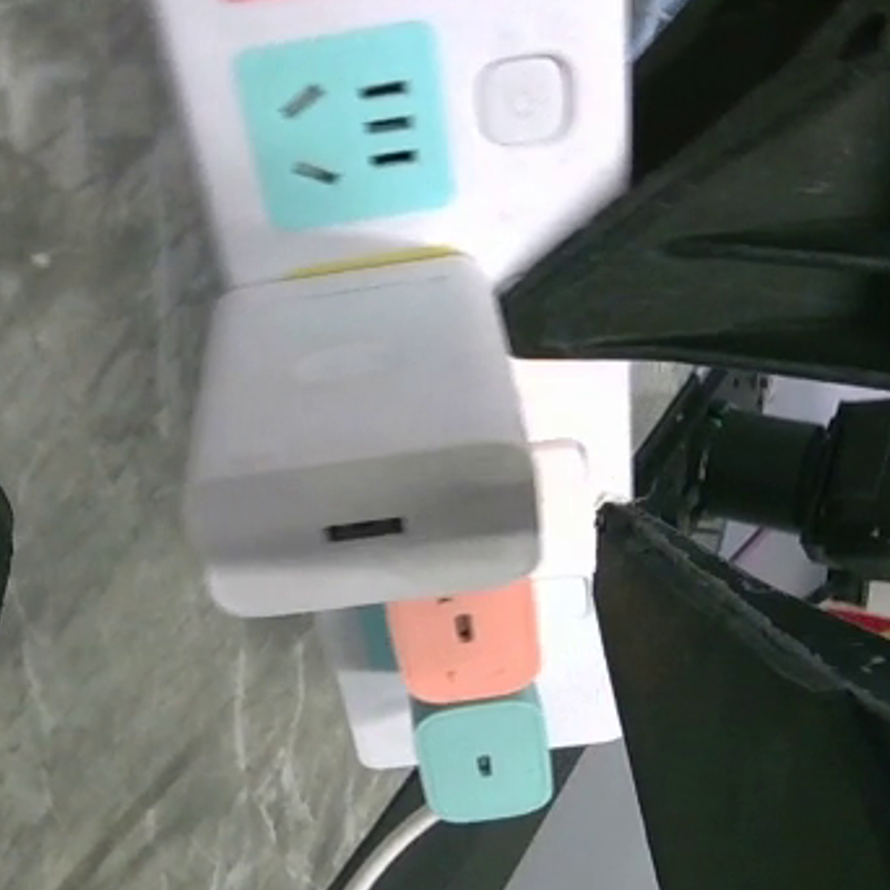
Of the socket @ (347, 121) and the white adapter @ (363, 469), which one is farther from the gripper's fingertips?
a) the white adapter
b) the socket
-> b)
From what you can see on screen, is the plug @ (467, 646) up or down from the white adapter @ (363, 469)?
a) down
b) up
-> a)
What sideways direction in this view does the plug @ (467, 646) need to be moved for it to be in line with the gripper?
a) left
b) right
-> a)
